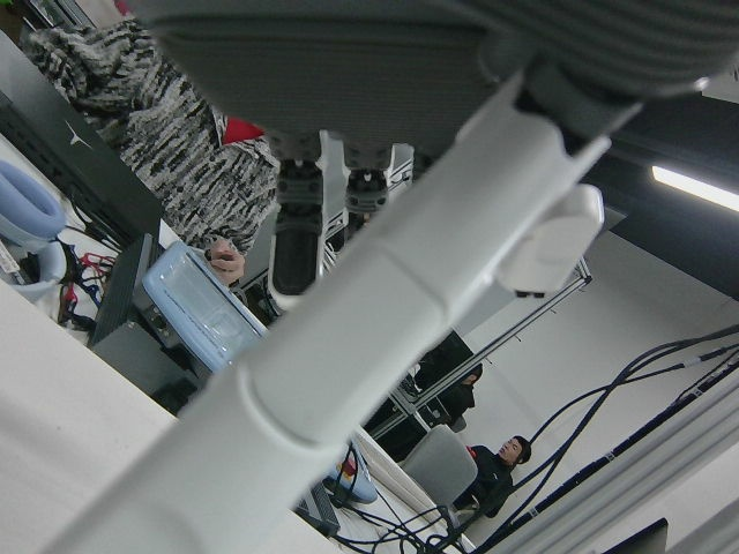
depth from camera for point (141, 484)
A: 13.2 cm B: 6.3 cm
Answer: B
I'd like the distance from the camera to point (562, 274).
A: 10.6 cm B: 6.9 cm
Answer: A
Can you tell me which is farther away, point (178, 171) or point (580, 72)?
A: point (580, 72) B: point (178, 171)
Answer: B
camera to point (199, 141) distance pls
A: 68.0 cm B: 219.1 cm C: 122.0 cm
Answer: C
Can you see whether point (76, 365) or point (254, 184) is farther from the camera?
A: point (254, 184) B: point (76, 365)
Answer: A
